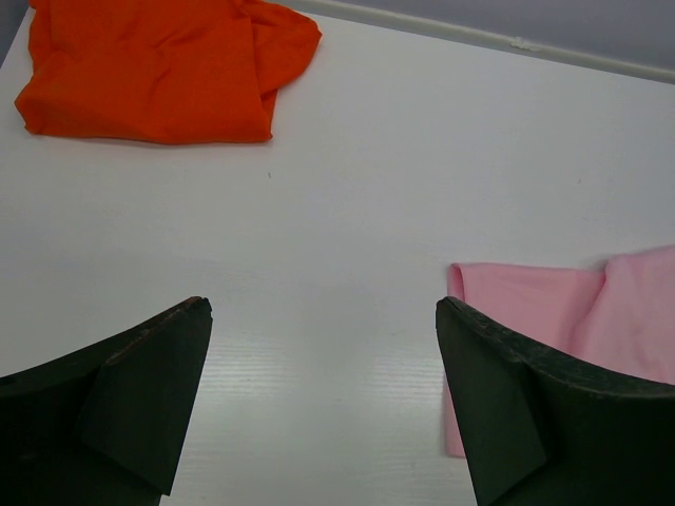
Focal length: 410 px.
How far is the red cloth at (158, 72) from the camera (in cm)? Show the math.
Actual span ≈ 26.3 cm
Endpoints: (34, 72), (302, 72)
Span in pixels = 302 - 34 = 268 px
Depth = focal length * actual span / span in pixels = 410 * 26.3 / 268 = 40.2 cm
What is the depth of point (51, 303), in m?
0.340
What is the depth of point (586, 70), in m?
0.559
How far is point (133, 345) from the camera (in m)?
0.097
